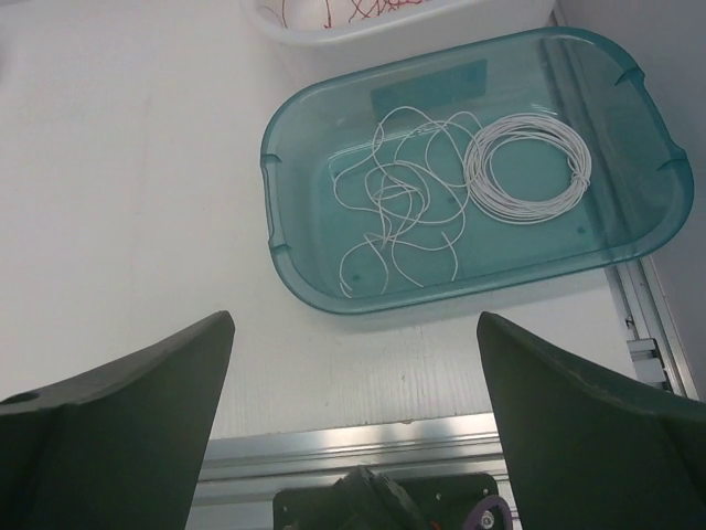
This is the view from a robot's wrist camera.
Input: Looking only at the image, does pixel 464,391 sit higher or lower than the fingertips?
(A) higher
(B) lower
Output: (B)
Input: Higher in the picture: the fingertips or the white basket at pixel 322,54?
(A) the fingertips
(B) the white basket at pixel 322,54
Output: (B)
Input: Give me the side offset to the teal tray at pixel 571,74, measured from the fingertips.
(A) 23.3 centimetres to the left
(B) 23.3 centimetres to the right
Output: (B)
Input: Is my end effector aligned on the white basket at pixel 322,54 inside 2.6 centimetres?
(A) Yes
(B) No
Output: (B)
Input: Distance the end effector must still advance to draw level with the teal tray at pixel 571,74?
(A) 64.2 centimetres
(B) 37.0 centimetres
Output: (B)
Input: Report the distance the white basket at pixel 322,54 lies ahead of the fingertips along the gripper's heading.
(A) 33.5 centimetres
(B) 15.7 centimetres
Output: (A)
